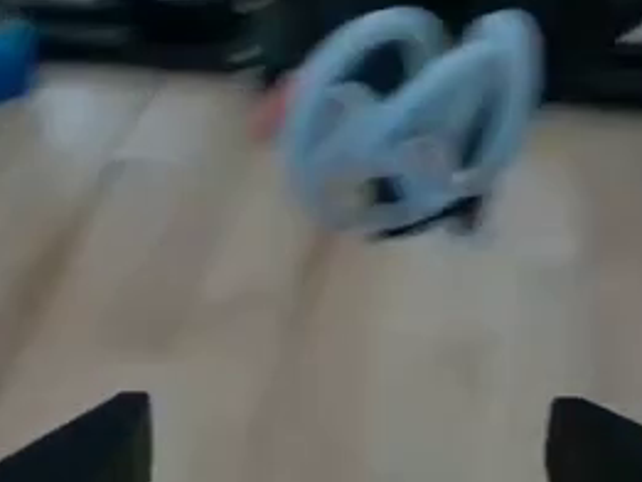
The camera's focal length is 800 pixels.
more distant of the spot at pixel (456, 431) / the spot at pixel (330, 188): The spot at pixel (456, 431).
the spot at pixel (237, 217) camera distance: 44.8 centimetres.
distance the spot at pixel (237, 217) to the spot at pixel (330, 188): 29.0 centimetres.
the spot at pixel (365, 470) z distance from camera: 31.3 centimetres.
distance between the spot at pixel (365, 470) and the spot at pixel (261, 453): 4.3 centimetres.
